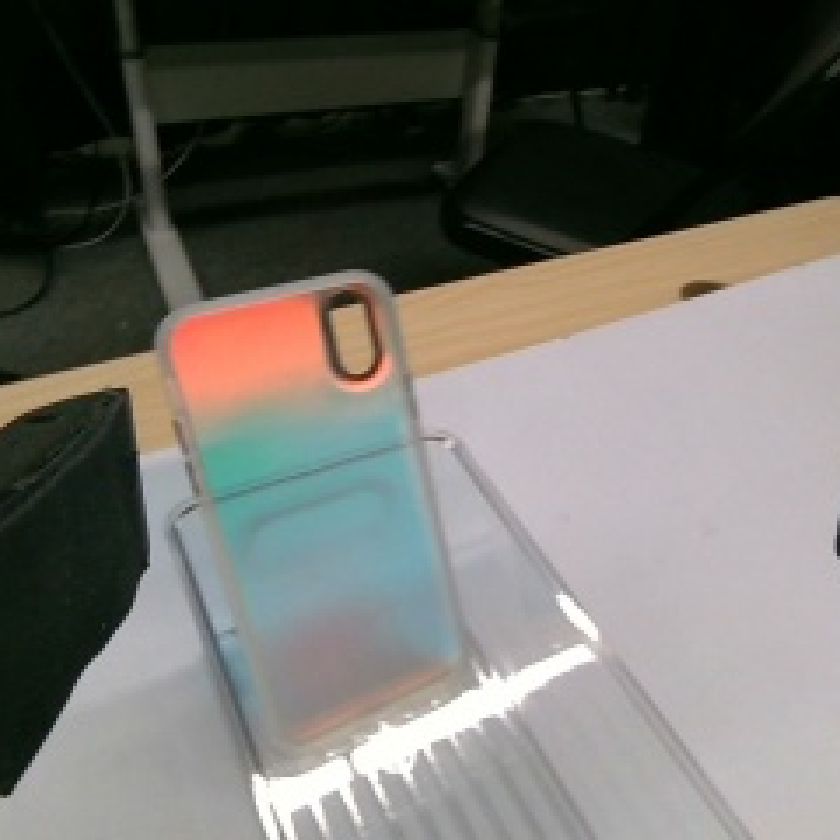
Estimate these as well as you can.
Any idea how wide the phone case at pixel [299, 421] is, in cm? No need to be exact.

7

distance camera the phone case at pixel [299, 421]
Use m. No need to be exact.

0.24

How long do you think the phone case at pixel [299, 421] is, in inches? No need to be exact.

6

